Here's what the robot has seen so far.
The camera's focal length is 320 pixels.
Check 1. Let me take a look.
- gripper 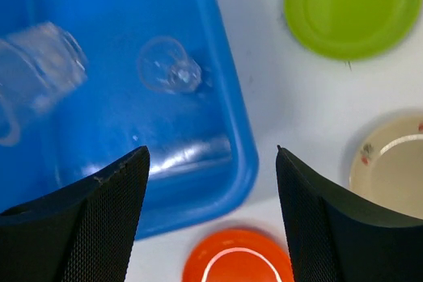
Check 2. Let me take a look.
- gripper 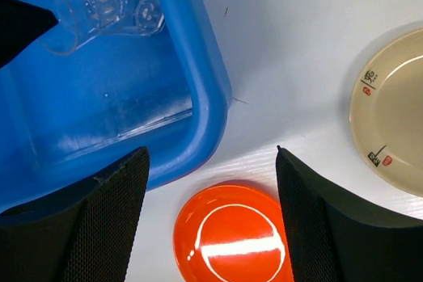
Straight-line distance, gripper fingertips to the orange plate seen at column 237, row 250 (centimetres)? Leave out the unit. 24.5
